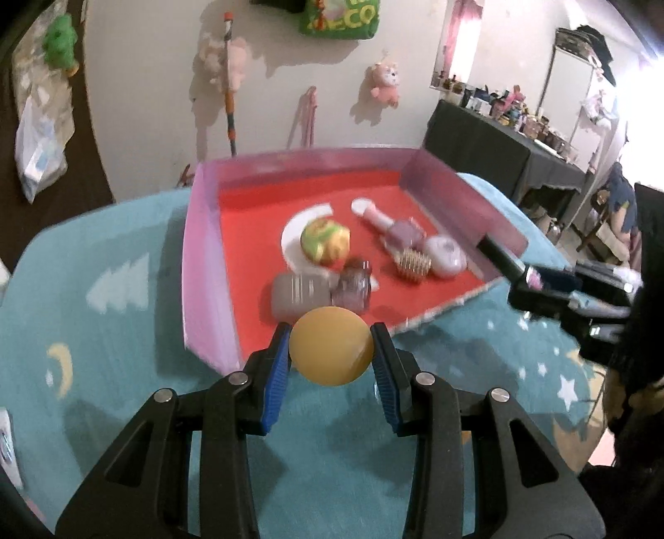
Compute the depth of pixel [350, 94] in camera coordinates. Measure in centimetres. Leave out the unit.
106.1
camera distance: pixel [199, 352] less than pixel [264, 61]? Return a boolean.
True
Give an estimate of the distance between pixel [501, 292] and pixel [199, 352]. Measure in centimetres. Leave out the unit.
30.8
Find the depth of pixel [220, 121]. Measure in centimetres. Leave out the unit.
95.1
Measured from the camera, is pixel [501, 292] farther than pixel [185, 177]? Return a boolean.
False
